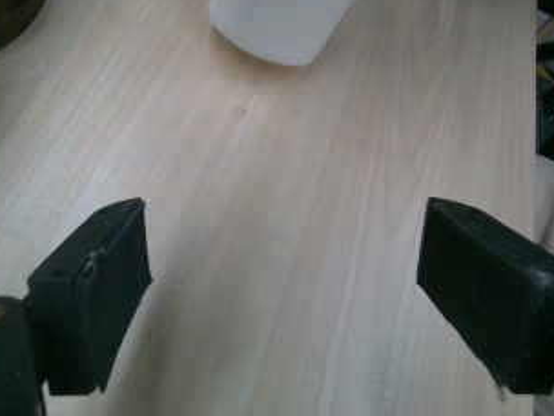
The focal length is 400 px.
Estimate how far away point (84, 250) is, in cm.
7.1
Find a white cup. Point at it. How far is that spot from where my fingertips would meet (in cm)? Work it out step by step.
Where the fingertips would meet: pixel (279, 223), depth ≈ 11.4 cm
White cup: pixel (276, 15), depth ≈ 15.3 cm
Ahead = object depth - fingertip depth = 15.3 - 11.4 = 3.9 cm
Right of the fingertips ≈ 0.2 cm
Down from the fingertips ≈ -7.8 cm
Total distance = sqrt(ahead^2 + right^2 + down^2) = sqrt(3.9^2 + 0.2^2 + (-7.8)^2) = 8.7 cm
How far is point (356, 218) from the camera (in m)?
0.166
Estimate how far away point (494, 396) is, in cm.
15.0
